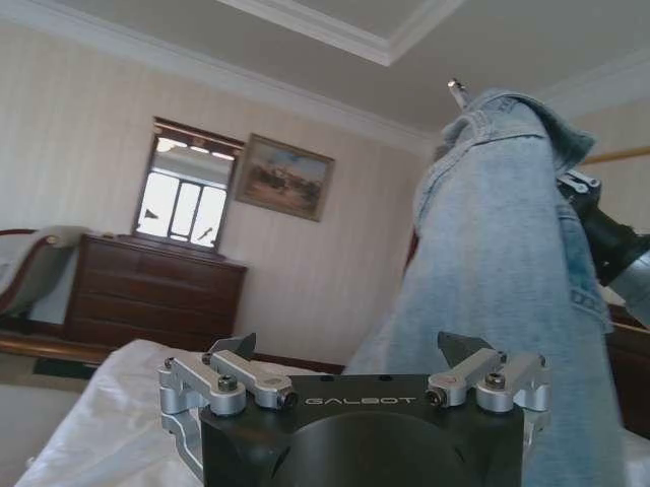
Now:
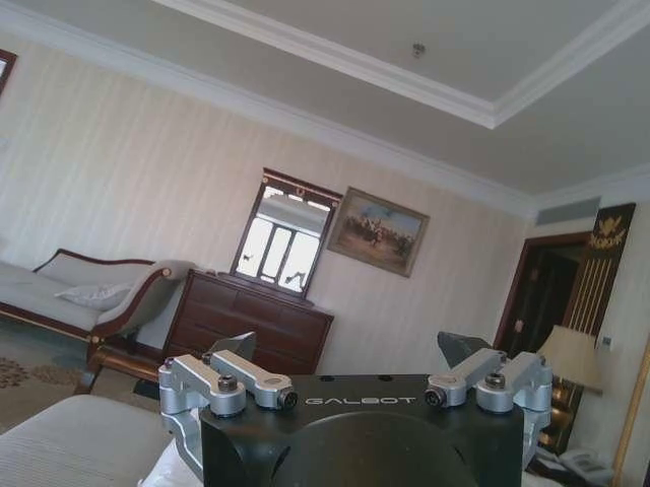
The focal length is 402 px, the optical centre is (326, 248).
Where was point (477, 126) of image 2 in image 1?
[373, 64]
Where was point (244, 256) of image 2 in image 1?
[149, 215]
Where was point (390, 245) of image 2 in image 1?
[298, 191]
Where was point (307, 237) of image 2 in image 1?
[214, 190]
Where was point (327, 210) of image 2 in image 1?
[230, 159]
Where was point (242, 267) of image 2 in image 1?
[144, 227]
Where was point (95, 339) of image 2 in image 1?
out of view
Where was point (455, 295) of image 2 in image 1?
[365, 235]
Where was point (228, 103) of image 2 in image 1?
[101, 43]
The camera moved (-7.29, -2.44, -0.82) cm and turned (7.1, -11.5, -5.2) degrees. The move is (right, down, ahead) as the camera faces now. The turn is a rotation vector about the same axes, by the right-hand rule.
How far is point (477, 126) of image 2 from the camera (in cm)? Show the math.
Match in image 1: (373, 64)
Lens distortion: small
With the camera's turn undone = (373, 64) rotated by (-7.1, 11.5, 5.2) degrees = (468, 123)
Disparity in x = 468 - 477 = -9 px, too small to triangulate
Estimated depth ≈ 278.7 cm
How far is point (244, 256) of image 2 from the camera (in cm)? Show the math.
Match in image 1: (149, 215)
Lens distortion: small
With the camera's turn undone = (149, 215) rotated by (-7.1, 11.5, 5.2) degrees = (240, 254)
Disparity in x = 240 - 244 = -4 px, too small to triangulate
Estimated depth ≈ 343.9 cm
